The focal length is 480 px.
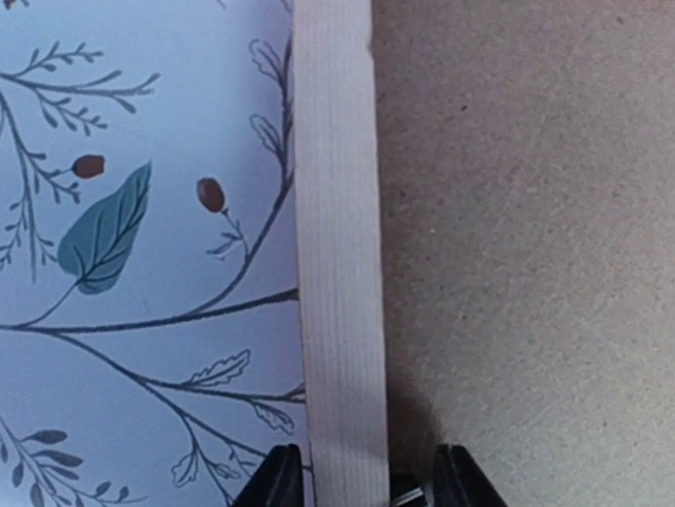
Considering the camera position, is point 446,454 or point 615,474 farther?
point 615,474

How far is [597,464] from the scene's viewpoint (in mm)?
109

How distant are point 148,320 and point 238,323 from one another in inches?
0.83

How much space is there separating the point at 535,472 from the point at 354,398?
5.7 centimetres

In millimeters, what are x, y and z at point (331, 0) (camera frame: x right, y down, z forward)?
(-2, -52, 90)

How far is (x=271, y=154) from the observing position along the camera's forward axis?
0.338 ft

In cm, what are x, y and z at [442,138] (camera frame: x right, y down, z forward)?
(2.3, -2.5, 10.1)

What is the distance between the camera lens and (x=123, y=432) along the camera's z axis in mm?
104

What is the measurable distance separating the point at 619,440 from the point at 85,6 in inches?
7.12

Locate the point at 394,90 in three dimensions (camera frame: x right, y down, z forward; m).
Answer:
(0.012, -0.036, 0.100)

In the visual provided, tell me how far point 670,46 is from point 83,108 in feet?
0.509

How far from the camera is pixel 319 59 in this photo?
0.297 feet

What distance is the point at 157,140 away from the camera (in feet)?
0.330

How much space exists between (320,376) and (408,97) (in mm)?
62

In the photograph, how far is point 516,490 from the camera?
108 millimetres

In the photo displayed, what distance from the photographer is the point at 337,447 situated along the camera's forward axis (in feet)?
0.308

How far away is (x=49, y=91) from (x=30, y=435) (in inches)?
3.44

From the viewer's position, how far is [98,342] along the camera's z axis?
10.2 cm

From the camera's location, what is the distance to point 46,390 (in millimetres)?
102
